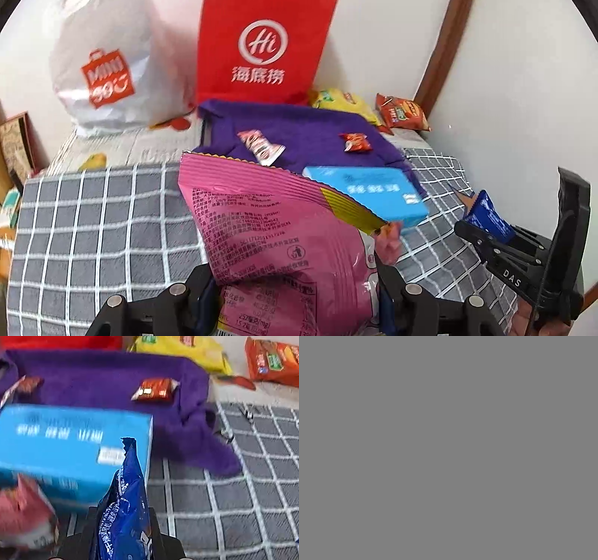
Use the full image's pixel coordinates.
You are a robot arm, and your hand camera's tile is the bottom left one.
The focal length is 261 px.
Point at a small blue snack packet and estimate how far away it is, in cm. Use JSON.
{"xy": [122, 541], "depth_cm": 7.6}
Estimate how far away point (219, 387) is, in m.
0.401
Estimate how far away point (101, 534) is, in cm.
8.3
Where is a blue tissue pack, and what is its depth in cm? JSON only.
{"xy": [65, 449], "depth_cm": 20.2}
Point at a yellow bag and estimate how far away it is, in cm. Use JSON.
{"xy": [179, 347], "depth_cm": 42.7}
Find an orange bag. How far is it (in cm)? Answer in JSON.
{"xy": [280, 362], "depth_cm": 41.9}
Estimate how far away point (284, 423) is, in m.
0.320
